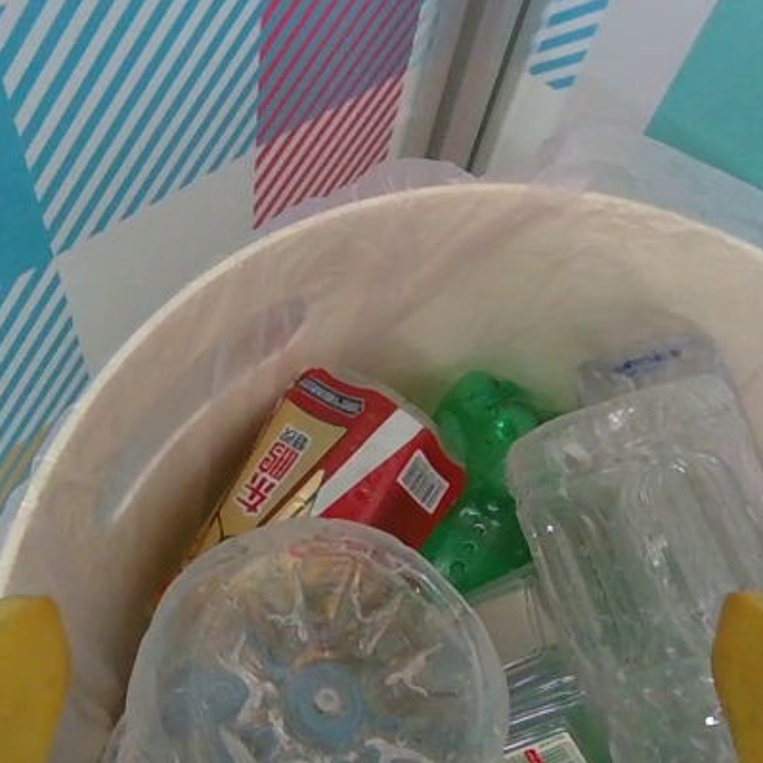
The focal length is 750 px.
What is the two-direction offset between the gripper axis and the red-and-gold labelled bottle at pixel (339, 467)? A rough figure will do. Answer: The gripper should go 1 centimetre left and 5 centimetres down.
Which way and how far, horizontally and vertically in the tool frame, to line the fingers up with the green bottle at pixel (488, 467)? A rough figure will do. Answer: To center the green bottle at pixel (488, 467) on the tool axis, the gripper moves 4 centimetres right and 8 centimetres down.
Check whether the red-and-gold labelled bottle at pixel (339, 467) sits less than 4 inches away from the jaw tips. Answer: No
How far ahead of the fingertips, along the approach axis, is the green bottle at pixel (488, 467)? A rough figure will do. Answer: Estimated 15 centimetres.
